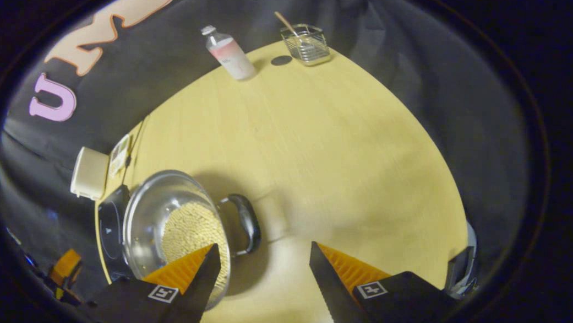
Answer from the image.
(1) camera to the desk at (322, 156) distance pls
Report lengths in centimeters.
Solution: 25.3
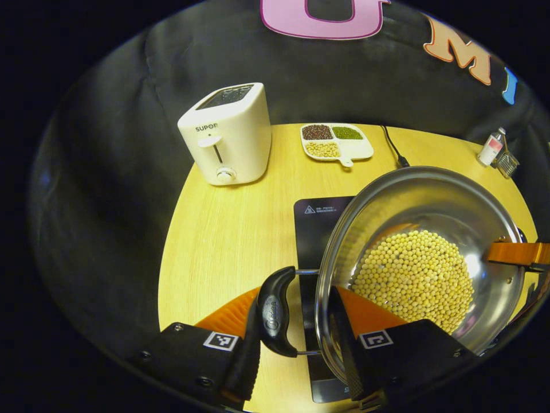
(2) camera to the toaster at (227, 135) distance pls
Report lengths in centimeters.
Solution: 23.0
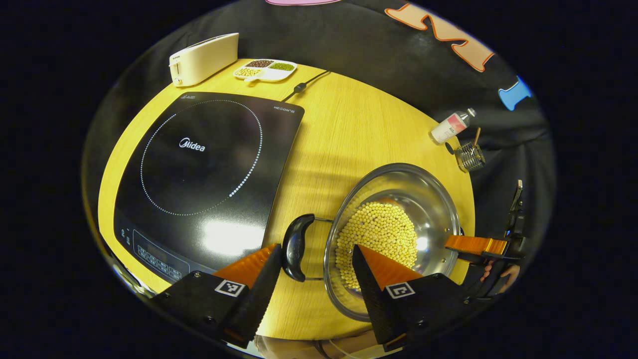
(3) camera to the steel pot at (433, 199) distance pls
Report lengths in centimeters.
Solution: 21.0
